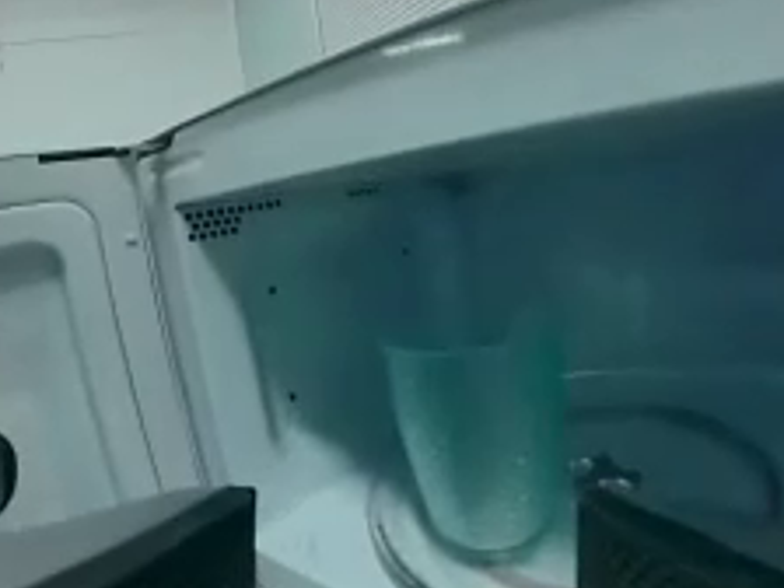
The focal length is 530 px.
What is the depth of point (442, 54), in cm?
13.3
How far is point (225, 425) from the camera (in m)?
0.24
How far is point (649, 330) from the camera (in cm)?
36.1
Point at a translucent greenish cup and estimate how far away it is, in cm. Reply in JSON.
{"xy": [481, 442], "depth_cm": 19.5}
